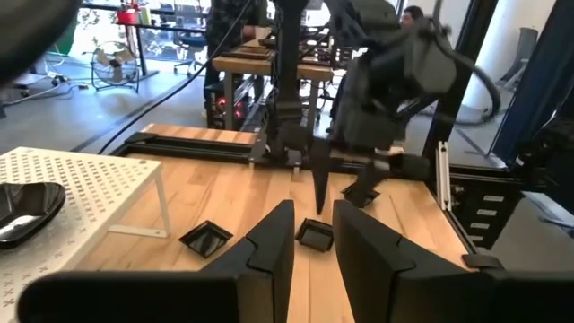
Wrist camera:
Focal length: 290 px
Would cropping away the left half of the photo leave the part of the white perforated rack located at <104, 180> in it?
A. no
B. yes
A
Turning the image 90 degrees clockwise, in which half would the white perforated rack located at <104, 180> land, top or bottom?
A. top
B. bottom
A
